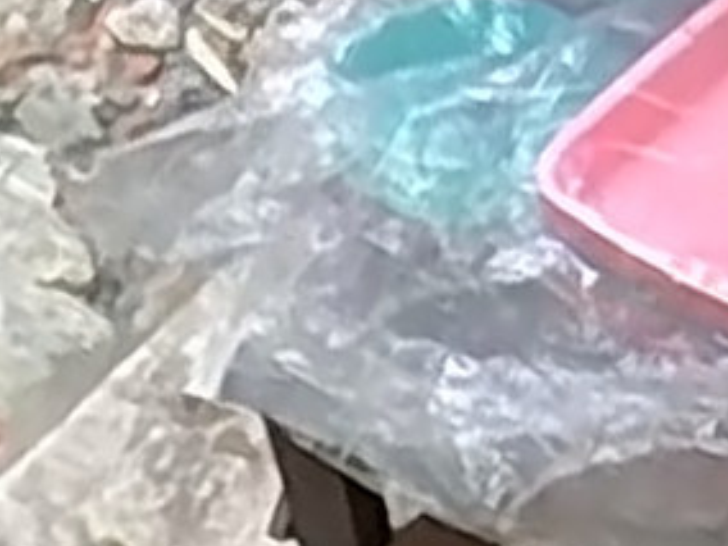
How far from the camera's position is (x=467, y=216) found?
121.4 cm

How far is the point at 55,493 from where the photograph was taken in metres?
1.814

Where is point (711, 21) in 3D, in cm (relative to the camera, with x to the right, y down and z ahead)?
(22.2, -16.0, 125.4)

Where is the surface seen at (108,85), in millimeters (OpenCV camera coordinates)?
(-277, -204, 2179)

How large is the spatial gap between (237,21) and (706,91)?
1078 mm

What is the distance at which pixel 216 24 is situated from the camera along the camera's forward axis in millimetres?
2229

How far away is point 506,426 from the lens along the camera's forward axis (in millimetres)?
1123

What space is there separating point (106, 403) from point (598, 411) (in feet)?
2.792

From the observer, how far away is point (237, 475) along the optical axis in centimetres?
182.7

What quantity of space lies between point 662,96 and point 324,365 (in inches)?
10.84

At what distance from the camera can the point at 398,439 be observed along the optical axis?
114.2cm

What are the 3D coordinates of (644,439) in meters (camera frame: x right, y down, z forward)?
(0.152, 0.091, 1.070)

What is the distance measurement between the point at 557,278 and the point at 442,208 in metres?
0.099

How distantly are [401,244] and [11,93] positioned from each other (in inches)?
41.51

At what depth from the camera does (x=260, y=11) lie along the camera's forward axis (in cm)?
224.9

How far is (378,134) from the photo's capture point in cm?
127.4

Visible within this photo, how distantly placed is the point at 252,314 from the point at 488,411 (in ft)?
0.679

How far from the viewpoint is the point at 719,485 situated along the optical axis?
107.5cm
